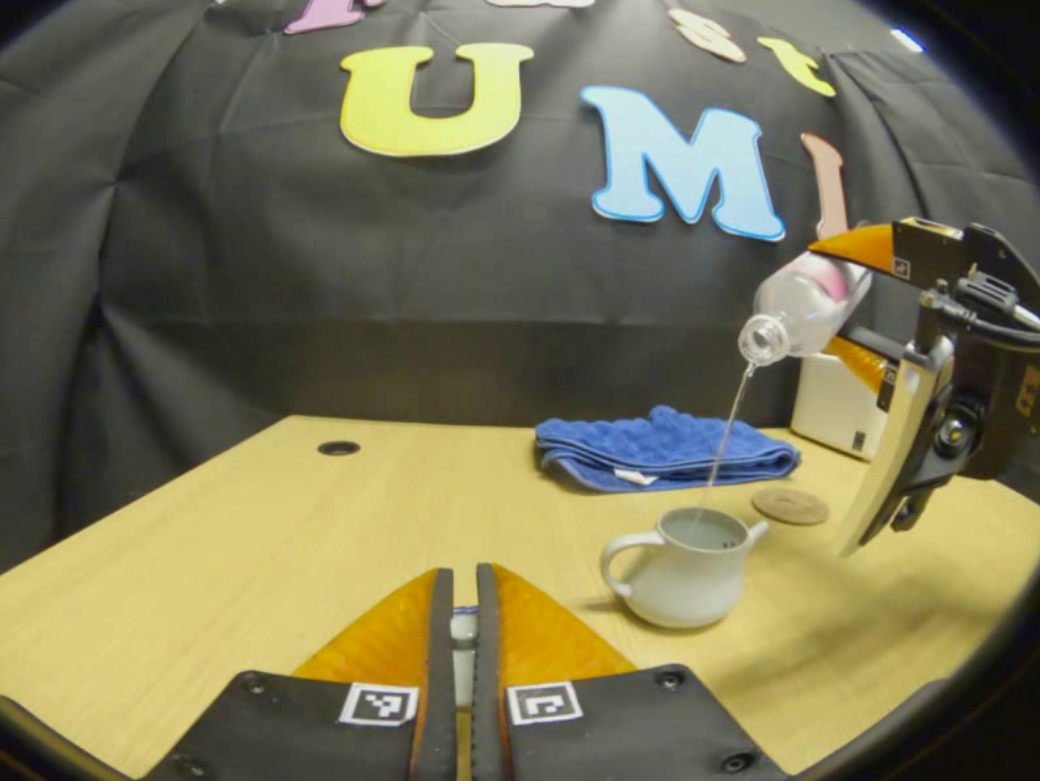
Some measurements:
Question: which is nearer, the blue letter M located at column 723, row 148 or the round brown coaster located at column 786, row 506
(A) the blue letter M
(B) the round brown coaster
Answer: (B)

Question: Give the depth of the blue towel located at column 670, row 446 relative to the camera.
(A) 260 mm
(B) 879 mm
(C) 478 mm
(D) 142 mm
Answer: (C)

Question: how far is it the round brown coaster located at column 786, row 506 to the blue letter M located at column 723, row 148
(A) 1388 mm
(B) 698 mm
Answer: (B)

